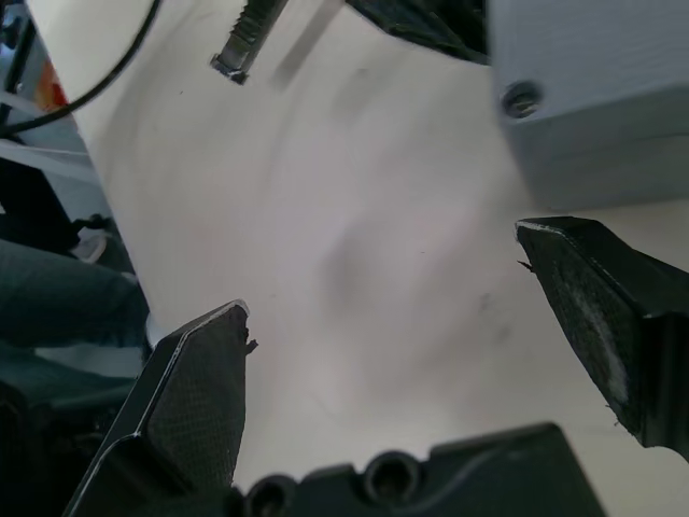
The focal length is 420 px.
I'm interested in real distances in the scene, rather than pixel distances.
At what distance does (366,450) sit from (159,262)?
0.117m

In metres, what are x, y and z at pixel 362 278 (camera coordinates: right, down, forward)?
(0.006, 0.008, 0.139)

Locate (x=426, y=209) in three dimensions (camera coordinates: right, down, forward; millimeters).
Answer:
(26, -15, 136)

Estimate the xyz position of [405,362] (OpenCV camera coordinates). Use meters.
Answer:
(0.018, 0.032, 0.125)

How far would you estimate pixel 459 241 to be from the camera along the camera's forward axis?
12.9 centimetres

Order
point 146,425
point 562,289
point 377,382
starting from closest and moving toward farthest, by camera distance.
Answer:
point 146,425, point 562,289, point 377,382

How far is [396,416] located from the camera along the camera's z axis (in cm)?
12.1

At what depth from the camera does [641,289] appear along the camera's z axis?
6.4 cm

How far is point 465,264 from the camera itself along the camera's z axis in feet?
0.414

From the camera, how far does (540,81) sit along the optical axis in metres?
0.077

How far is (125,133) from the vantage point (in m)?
0.213

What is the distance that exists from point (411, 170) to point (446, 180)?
0.013 meters

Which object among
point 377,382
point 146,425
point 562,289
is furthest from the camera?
point 377,382

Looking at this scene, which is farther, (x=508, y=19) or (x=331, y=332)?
(x=331, y=332)

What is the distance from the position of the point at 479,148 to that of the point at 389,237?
1.59 inches

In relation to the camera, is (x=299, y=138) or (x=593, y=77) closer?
(x=593, y=77)

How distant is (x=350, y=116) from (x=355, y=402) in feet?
0.333

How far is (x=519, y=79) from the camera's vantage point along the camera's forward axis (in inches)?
3.14

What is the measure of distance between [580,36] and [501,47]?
15 millimetres

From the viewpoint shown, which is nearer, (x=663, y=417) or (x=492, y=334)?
(x=663, y=417)

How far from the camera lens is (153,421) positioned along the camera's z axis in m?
0.064

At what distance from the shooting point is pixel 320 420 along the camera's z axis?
129 millimetres

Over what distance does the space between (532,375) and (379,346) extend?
1.70 inches
